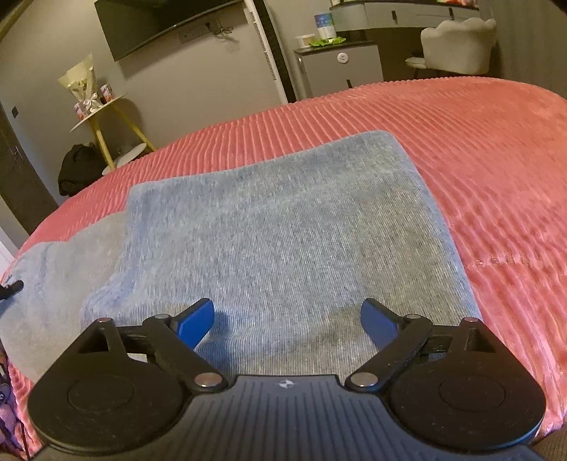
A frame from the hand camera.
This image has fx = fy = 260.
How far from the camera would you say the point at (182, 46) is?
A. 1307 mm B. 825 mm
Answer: A
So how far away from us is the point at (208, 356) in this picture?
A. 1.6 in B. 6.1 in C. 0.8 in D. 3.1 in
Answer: B
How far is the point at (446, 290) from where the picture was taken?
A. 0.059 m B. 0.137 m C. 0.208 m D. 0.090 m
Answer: B
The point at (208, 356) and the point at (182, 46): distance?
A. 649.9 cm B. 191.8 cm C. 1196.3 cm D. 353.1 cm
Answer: B
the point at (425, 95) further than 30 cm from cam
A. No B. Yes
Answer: B
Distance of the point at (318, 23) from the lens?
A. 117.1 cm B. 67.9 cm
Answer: A
